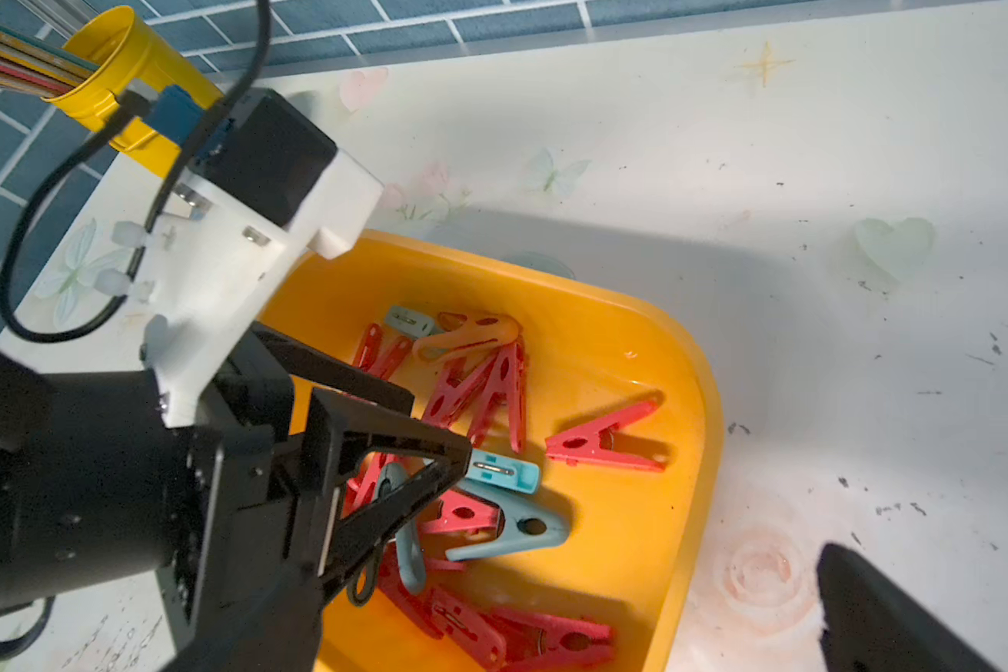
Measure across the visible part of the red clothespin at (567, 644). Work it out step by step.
Actual span: about 4.6 cm
Edges: (506, 644), (611, 644)
Span in pixels = 611 - 506 = 105 px
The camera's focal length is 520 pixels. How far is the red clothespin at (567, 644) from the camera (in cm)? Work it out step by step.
Depth = focal length * actual span / span in pixels = 520 * 4.6 / 105 = 22.8 cm
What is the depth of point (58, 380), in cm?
12.8
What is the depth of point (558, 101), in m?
0.38
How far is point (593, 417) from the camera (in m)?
0.26
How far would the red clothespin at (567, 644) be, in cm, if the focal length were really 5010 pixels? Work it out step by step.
Depth = focal length * actual span / span in pixels = 5010 * 4.6 / 105 = 219.5 cm
